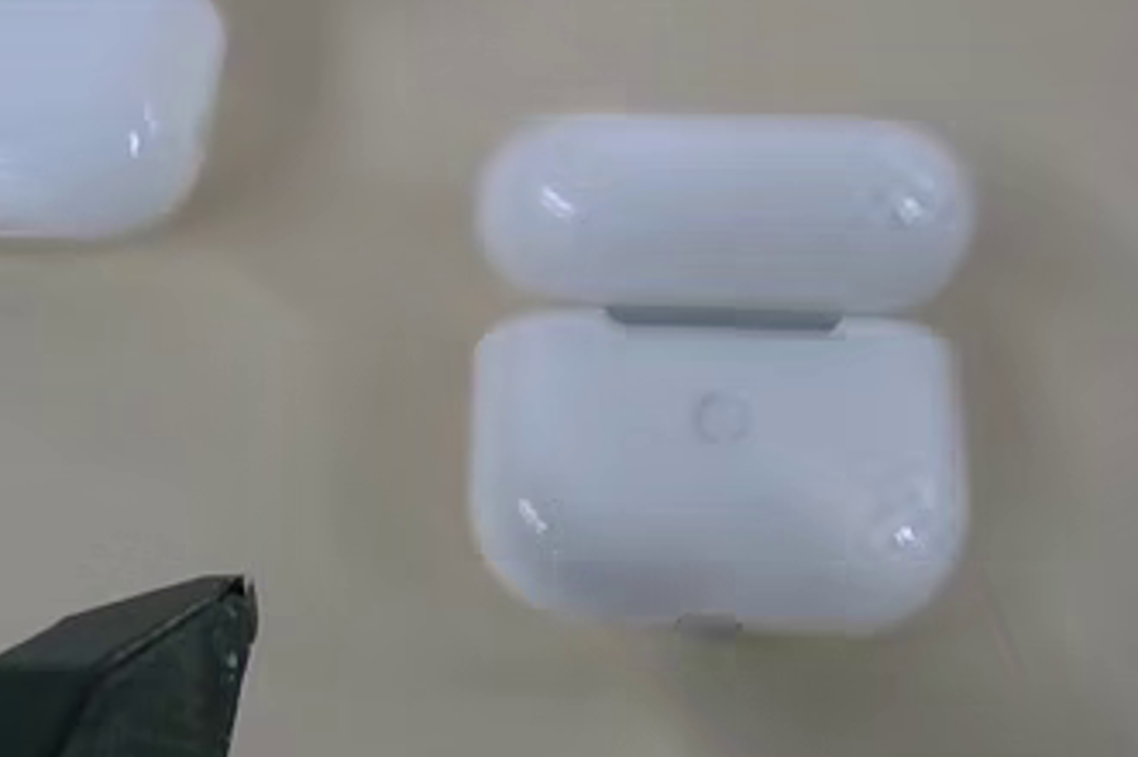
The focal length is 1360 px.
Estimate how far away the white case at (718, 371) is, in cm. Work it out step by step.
True span ~ 4.9 cm
Opposite edges: (718, 118), (718, 621)
Span in the image = 621 - 118 = 503 px
Distance from the camera = focal length * true span / span in the image = 1360 * 4.9 / 503 = 13.2 cm
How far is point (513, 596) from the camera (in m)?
0.130
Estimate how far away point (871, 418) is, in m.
0.127
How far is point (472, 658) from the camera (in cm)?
12.8
